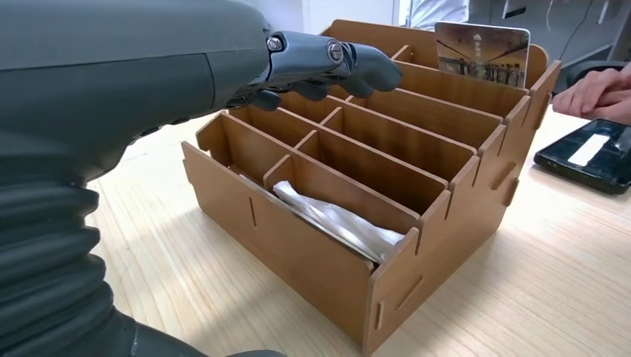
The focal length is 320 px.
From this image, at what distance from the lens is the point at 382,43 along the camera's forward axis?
0.259 m
